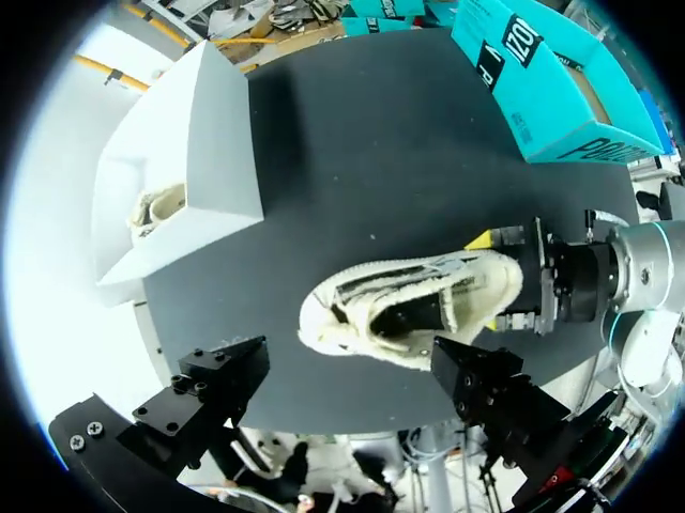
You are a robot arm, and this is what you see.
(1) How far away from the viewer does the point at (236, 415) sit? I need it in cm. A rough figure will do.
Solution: approximately 6 centimetres
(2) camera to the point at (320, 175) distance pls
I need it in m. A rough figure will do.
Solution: approximately 0.28 metres
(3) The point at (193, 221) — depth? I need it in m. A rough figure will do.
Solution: approximately 0.19 metres
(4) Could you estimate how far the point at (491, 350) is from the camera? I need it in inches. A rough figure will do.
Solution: approximately 10 inches
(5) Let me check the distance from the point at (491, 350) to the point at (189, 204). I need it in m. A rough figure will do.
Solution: approximately 0.40 metres
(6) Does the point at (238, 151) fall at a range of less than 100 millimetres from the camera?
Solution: no
